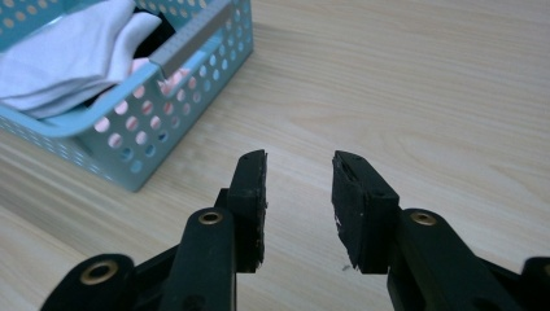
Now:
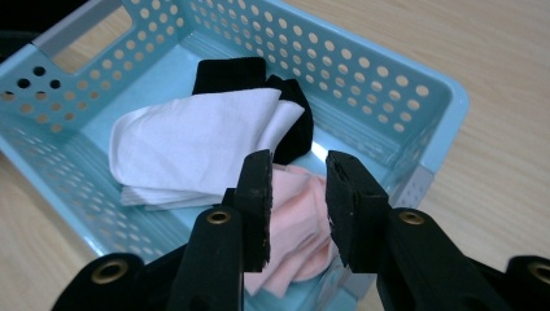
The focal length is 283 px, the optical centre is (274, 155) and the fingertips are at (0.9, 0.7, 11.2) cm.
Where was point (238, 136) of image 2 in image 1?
[95, 33]
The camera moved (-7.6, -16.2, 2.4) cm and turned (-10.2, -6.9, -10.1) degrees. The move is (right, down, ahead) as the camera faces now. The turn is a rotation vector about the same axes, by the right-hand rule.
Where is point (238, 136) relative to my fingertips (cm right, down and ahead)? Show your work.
Same point in image 1: (95, 33)
Lens distortion: small
With the camera's turn undone = (95, 33) rotated by (10.2, 6.9, 10.1) degrees = (152, -51)
Disparity in y = -51 − 136 = -187 px
Pixels from centre = -51 − 155 = -206 px
Depth = (focal length × move down − pixels from centre × move ahead) / disparity = (283 × (-16.2) − (-206) × 2.4) / (-187) = (-4584.6 − (-494.4)) / (-187) = -4090.2 / (-187) = 21.9 cm
Right of the camera = (x − centre x) × depth / focal length = (238 − 274) × 21.9 / 283 = -2.8 cm
Down from the camera = (y − centre y) × depth / focal length = (136 − 155) × 21.9 / 283 = -1.5 cm
From the fingertips = (right, down, depth) − fingertips = (-2.8, -1.5, 21.9) − (0.9, 0.7, 11.2) = (-3.7, -2.2, 10.7) cm
Would closing now pinch that exact spot? no
